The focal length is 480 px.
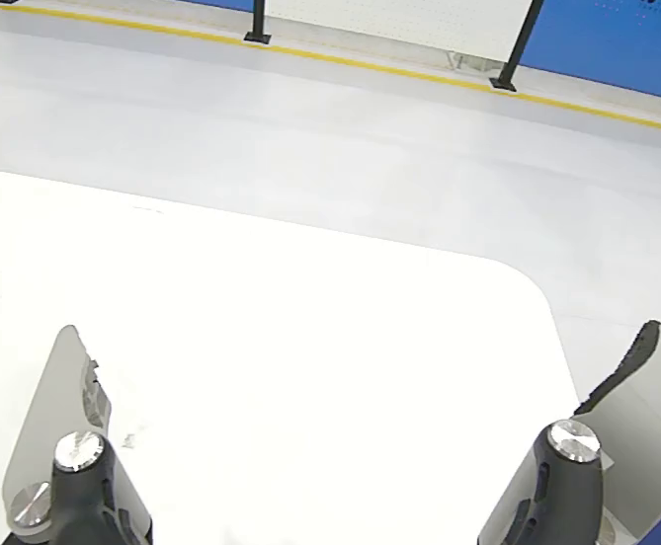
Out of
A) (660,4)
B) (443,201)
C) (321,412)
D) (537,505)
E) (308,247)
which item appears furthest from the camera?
(660,4)

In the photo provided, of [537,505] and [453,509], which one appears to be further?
[453,509]

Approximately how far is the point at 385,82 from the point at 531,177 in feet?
3.09

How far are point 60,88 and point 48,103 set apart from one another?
133 mm

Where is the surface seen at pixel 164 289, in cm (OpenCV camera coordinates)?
(-12.9, 1.4, 35.5)

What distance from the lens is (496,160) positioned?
2.04 metres

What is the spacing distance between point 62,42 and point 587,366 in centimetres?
253.5

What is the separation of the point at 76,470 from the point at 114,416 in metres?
0.22

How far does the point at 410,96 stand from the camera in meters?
2.40

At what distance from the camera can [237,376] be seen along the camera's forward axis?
30.9 cm

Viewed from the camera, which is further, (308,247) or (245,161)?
(245,161)

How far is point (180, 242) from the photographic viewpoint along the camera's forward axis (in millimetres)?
394

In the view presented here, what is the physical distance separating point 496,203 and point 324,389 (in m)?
1.64

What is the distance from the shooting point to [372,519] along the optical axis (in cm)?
25.4

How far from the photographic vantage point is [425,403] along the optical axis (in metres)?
0.31

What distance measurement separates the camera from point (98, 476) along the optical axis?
79mm

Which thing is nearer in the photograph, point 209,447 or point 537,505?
point 537,505

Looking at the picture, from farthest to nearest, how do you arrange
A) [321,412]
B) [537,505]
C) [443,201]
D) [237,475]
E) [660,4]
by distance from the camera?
[660,4]
[443,201]
[321,412]
[237,475]
[537,505]

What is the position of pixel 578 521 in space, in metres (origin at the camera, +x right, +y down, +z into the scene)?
(0.037, 0.038, 0.068)

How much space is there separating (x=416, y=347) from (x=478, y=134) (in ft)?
6.76

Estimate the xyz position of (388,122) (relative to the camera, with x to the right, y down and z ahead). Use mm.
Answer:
(230, -663, 2143)

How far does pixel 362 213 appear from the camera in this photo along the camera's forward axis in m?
1.62

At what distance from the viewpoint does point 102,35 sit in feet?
7.60
